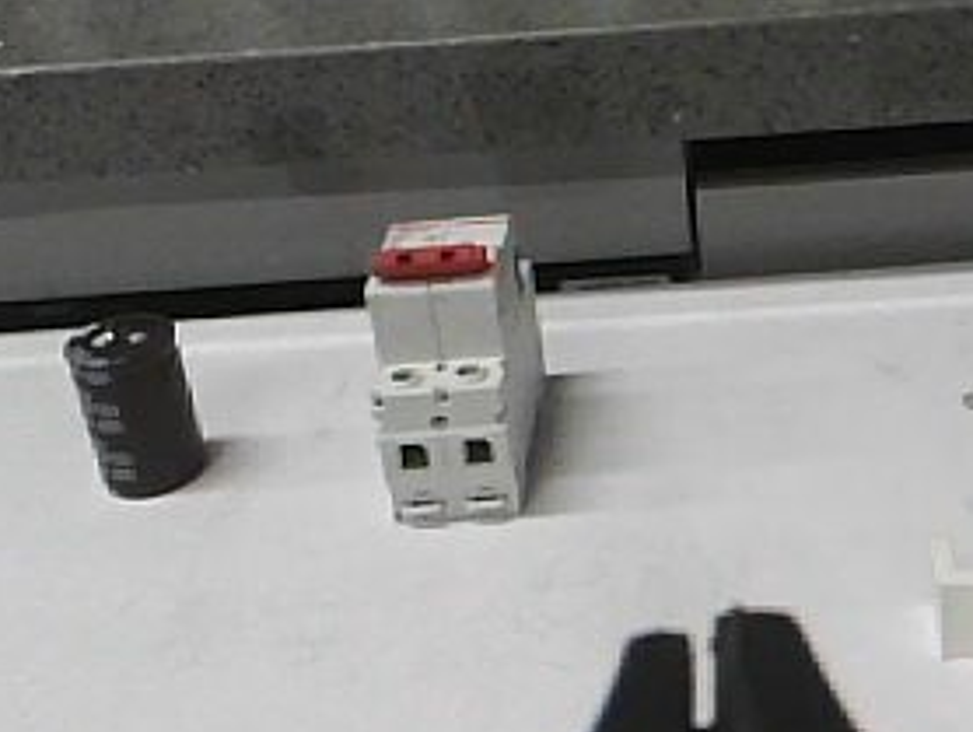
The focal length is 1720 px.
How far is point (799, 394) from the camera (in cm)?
51.9
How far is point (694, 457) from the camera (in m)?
0.49
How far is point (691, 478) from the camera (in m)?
0.48
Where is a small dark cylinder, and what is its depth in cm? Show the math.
Location: (127, 369)
Edge pixels: (115, 321), (157, 490)
Apparent span = √((157 - 115)² + (490 - 321)²) = 174 px
True span ≈ 5.1 cm
Depth = focal length × true span / apparent span = 1720 × 5.1 / 174 = 50.4 cm
